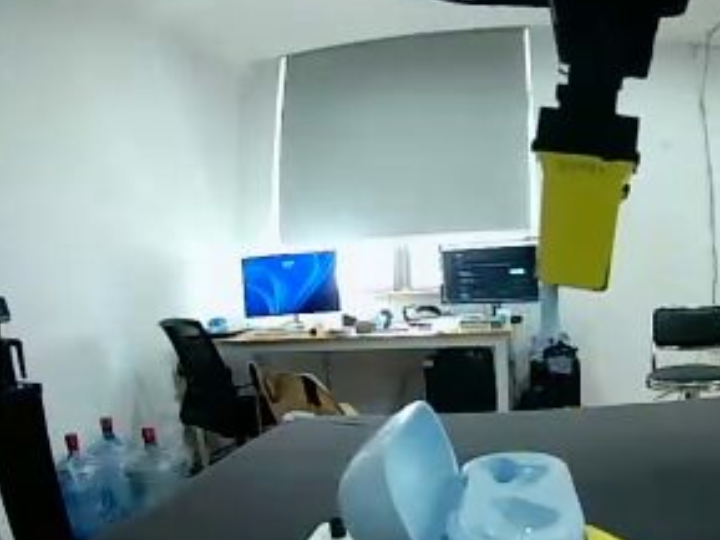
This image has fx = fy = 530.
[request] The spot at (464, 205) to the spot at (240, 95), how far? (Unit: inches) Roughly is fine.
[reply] roughly 67 in
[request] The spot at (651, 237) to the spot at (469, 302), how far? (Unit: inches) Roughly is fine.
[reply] roughly 43 in
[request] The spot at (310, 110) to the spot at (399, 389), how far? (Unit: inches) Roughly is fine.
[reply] roughly 69 in
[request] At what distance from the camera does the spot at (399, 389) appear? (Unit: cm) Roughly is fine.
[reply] It's roughly 254 cm from the lens.
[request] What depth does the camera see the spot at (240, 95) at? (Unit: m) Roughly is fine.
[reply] It's about 3.34 m away.
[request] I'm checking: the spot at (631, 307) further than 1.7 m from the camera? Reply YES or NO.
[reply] YES
